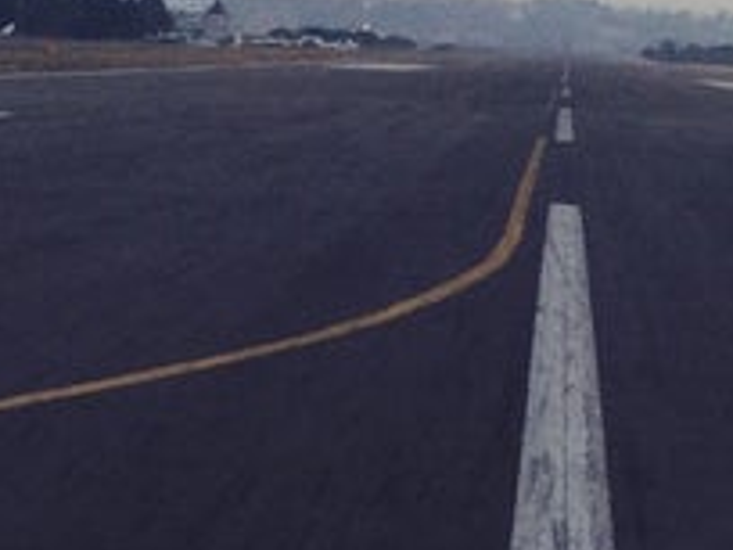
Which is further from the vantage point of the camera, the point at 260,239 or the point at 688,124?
the point at 688,124

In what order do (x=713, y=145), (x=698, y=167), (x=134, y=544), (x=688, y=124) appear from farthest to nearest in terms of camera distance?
(x=688, y=124)
(x=713, y=145)
(x=698, y=167)
(x=134, y=544)

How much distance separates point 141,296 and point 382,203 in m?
6.53

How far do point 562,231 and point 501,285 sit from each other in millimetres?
3542

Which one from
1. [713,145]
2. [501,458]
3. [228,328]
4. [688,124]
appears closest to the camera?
[501,458]

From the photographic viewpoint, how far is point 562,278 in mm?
12280

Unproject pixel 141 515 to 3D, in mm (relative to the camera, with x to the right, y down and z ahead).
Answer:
(-689, 743, 5996)

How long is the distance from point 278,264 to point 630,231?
4053 mm

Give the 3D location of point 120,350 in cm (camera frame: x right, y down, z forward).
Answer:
(-114, 35, 907)

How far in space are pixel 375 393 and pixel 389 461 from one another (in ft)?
4.36

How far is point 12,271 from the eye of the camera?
11.8 m

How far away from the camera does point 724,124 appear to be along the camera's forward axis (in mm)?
37909

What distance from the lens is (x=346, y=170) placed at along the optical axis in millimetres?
20946

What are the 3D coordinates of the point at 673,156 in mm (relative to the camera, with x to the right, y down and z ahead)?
(4234, -1634, 26269)

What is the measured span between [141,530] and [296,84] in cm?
4520

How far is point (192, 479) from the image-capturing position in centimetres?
650

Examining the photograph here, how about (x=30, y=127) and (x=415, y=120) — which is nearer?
(x=30, y=127)

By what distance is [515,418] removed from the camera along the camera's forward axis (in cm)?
764

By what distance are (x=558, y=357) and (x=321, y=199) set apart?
8.41 meters

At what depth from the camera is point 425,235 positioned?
1466 centimetres

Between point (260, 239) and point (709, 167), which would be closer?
point (260, 239)

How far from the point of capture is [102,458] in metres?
6.80

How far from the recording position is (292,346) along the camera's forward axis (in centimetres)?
929
